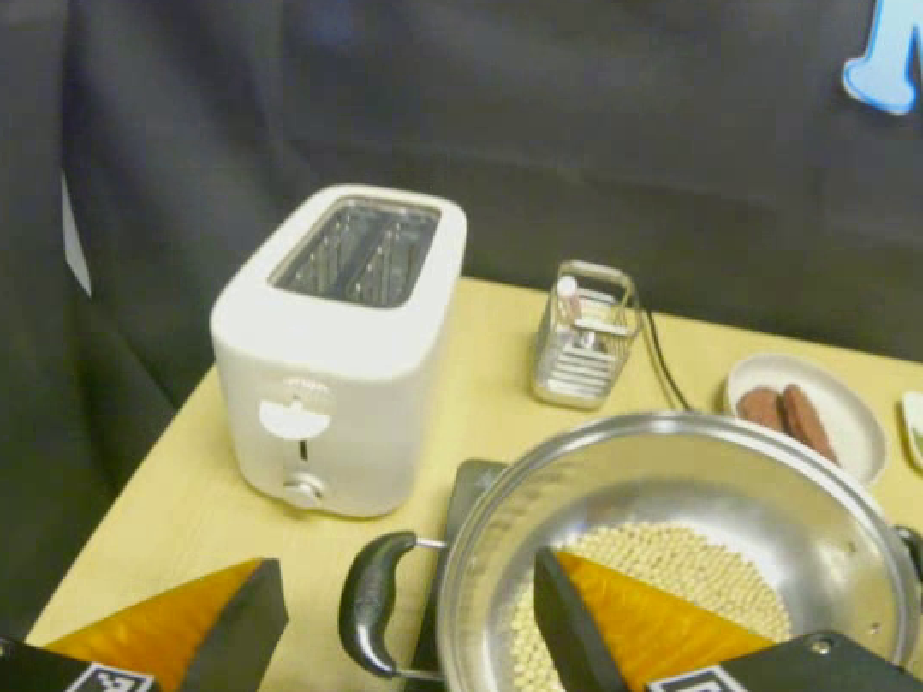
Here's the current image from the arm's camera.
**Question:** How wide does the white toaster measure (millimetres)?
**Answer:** 128mm.

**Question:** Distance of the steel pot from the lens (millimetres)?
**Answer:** 297mm.

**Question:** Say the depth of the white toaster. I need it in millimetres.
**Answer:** 274mm.

